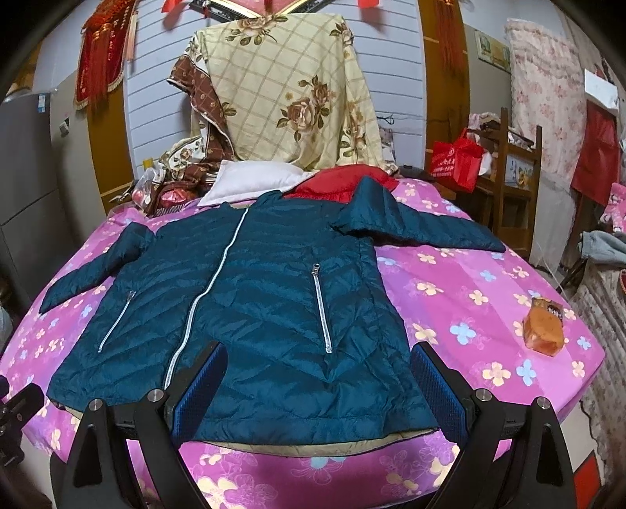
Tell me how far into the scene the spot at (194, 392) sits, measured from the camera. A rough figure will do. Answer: 7 cm
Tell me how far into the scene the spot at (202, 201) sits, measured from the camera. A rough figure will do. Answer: 77 cm
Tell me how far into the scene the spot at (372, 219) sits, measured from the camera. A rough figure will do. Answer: 47 cm
